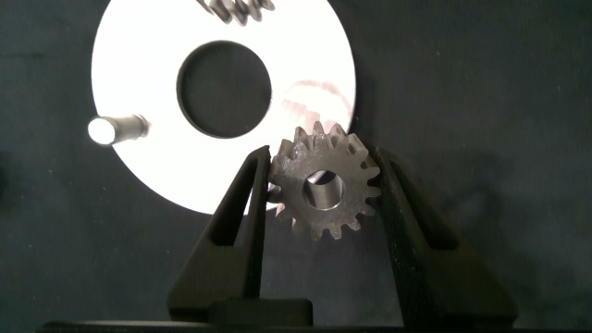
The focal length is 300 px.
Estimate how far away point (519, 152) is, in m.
0.17
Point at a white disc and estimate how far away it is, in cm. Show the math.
Position in the image: (186, 162)
Opposite edges: (96, 106), (352, 106)
Span in the image = 352 - 96 = 256 px
Real span: about 13.7 cm
Depth = focal length * real span / span in the image = 300 * 13.7 / 256 = 16.1 cm
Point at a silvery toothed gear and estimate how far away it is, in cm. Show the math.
Position in the image: (313, 204)
Opposite edges: (324, 132), (324, 228)
Span in the image = 228 - 132 = 96 px
Real span: about 3.5 cm
Depth = focal length * real span / span in the image = 300 * 3.5 / 96 = 10.9 cm
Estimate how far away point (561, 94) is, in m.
0.17
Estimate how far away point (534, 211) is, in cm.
18.1
